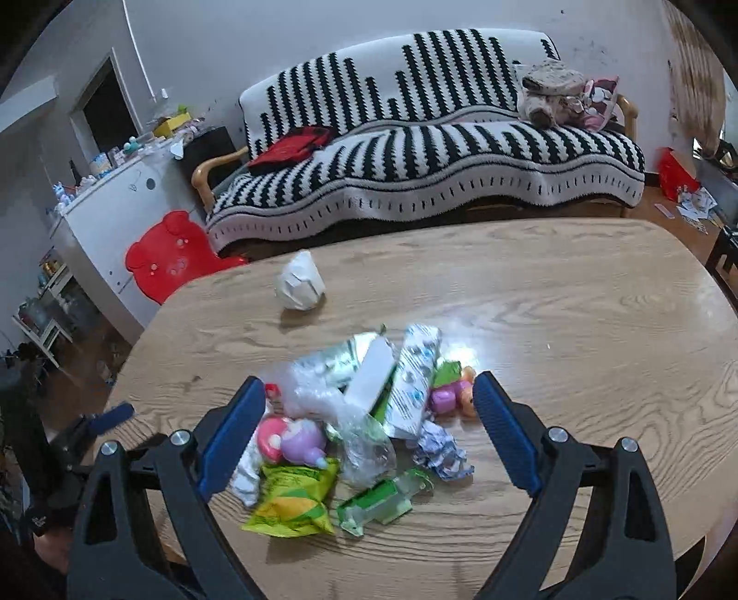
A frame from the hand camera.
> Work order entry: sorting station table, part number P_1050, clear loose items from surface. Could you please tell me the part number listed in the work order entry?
The part number listed is P_1050.
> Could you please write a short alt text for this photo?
A robot gripper reaches over a wooden table holding a pile of wrappers, bottles and toys, with a covered sofa behind it.
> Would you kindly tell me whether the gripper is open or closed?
The gripper is open, with its fingers spread wide apart.
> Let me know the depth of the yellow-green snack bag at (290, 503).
about 171 mm
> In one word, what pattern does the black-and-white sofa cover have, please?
Zigzag
